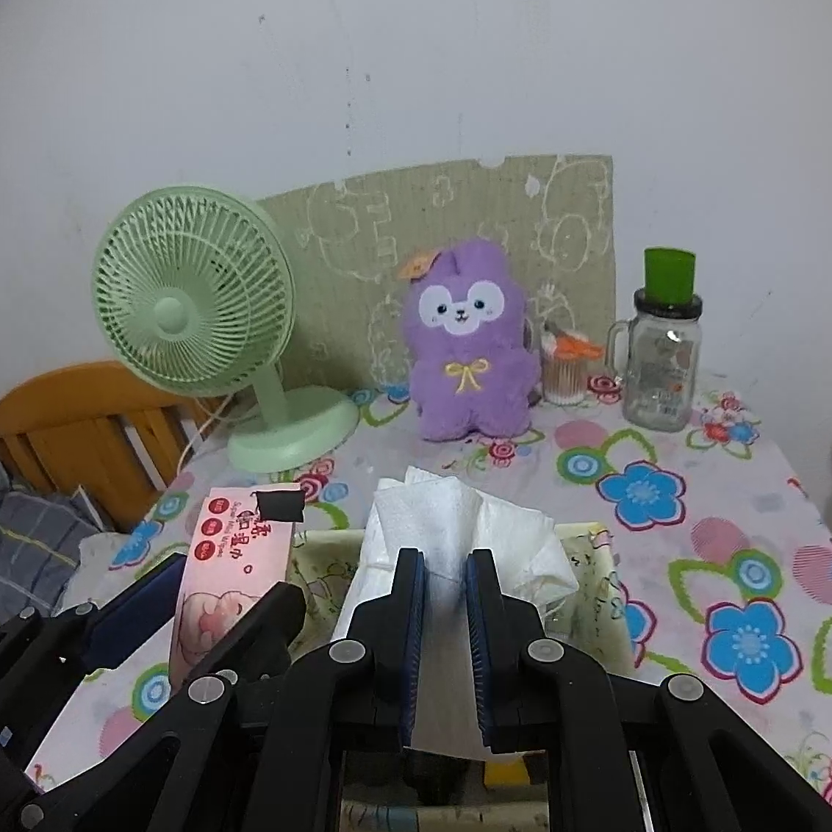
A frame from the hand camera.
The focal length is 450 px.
Q: If this photo were mirrored left to right, would the green desk fan end up on the right half?
A: yes
Q: Suppose the green desk fan gets flicked horizontally so it crosses the whole picture before leaving. Does it go right or left?
A: right
